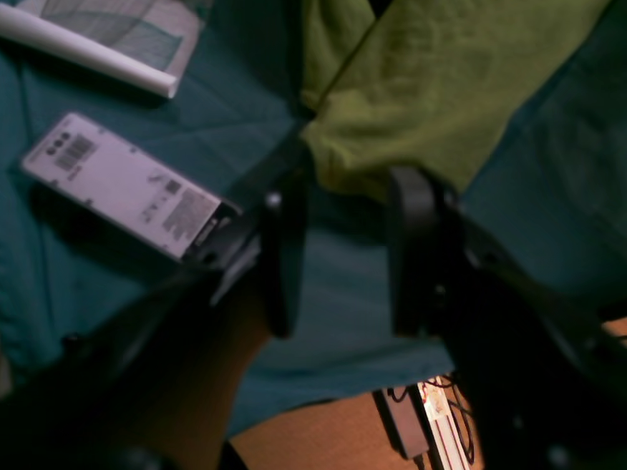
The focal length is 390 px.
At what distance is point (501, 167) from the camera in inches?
11.11

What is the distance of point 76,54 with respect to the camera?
277mm

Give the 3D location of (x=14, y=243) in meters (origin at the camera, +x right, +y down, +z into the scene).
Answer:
(-0.174, 0.005, 0.250)

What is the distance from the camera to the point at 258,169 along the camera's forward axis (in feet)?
0.905

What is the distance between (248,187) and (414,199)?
0.640ft

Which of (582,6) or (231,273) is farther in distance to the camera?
(582,6)

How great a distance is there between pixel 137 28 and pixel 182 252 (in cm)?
17.0

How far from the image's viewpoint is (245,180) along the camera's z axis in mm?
274

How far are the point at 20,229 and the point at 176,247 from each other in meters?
0.093

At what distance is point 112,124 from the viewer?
28.0cm

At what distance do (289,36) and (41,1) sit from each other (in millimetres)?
172

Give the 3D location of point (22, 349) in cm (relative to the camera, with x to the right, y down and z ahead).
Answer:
(-16.5, 6.6, 24.3)

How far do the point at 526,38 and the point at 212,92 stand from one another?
22.3cm

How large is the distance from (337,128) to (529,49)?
0.149 meters

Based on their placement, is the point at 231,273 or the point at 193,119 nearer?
the point at 231,273

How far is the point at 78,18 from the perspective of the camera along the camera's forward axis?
11.39 inches

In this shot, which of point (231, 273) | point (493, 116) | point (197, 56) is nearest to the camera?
point (231, 273)

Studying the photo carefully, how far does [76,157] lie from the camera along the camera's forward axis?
0.255 metres

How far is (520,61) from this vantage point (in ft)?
0.824

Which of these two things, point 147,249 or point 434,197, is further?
point 147,249

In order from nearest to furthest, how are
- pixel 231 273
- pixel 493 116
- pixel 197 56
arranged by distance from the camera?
pixel 231 273
pixel 493 116
pixel 197 56

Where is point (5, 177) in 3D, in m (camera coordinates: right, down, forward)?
(-0.187, -0.035, 0.260)

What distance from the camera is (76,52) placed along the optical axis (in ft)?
0.905
